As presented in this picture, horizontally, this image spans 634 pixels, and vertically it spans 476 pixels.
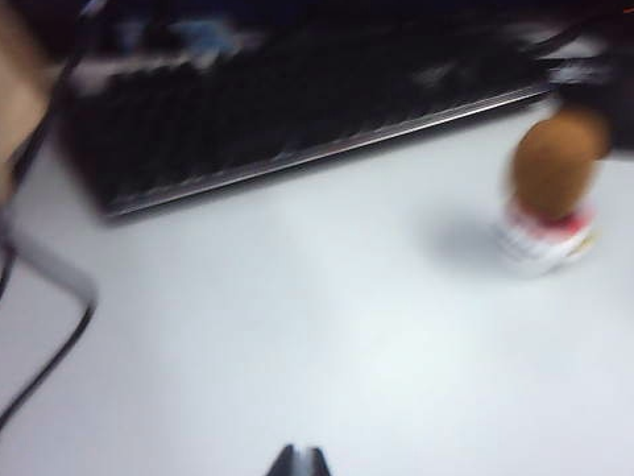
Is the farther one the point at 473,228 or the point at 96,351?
the point at 473,228

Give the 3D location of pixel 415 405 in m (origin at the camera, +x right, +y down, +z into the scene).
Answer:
(0.052, 0.088, 0.314)

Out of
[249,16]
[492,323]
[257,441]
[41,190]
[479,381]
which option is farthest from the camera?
[249,16]

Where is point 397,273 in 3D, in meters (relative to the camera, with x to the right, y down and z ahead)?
(0.052, 0.023, 0.387)

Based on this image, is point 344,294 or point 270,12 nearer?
point 344,294

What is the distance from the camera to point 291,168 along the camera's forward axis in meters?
0.467

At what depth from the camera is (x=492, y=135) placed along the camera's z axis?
0.528 metres

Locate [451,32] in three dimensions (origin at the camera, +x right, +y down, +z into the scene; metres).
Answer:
(0.136, -0.208, 0.591)

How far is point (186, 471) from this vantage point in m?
0.282

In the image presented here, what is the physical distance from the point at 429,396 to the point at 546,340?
0.287 ft

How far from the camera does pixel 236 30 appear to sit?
0.598 meters

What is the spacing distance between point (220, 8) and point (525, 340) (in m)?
0.469

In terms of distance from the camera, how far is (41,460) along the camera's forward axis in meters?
0.282

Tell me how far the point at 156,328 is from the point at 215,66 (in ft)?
0.807

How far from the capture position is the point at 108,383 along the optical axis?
0.315 meters

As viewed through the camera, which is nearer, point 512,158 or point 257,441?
point 257,441

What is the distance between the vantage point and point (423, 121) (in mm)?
494

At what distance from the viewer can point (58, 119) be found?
0.453 m

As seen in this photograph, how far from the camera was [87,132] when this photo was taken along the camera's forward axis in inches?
16.74

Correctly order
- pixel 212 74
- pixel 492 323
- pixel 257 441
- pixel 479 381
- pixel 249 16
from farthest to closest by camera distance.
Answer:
pixel 249 16
pixel 212 74
pixel 492 323
pixel 479 381
pixel 257 441

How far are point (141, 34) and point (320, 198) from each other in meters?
0.236

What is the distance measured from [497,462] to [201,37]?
0.449m

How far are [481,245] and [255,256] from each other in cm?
15.7
